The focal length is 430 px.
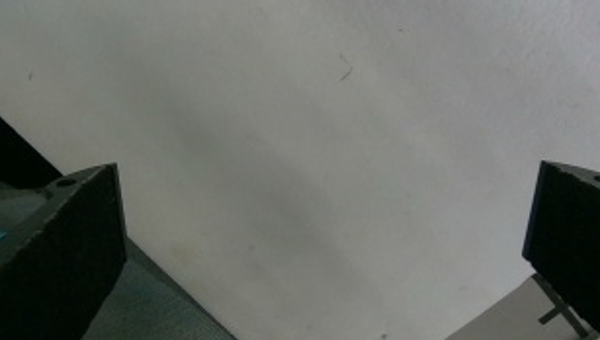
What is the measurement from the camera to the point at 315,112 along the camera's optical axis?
14.2cm

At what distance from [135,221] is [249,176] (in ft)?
0.142

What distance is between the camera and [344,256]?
0.507 ft

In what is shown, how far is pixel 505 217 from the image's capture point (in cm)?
15.5

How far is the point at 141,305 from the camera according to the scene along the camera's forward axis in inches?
6.20

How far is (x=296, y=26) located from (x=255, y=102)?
28 mm

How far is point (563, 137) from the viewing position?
0.490 feet

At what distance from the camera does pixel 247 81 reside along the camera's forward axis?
138mm

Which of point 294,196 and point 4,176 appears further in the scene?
point 4,176

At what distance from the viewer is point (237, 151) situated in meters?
0.143

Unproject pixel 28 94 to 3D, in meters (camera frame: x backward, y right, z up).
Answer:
(-0.134, -0.090, 0.025)

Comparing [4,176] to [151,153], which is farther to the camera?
[4,176]

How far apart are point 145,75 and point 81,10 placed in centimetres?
2.8

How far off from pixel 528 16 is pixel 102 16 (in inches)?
5.37

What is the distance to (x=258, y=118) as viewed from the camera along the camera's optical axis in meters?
0.141

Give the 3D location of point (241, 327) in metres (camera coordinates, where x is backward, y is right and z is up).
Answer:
(-0.159, -0.022, -0.059)

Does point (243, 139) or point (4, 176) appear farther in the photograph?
point (4, 176)

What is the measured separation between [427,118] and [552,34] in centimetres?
4.8

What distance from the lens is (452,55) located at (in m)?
0.140

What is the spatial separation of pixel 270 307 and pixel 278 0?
107 mm

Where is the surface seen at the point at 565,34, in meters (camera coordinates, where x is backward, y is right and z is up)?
(-0.141, 0.086, 0.044)
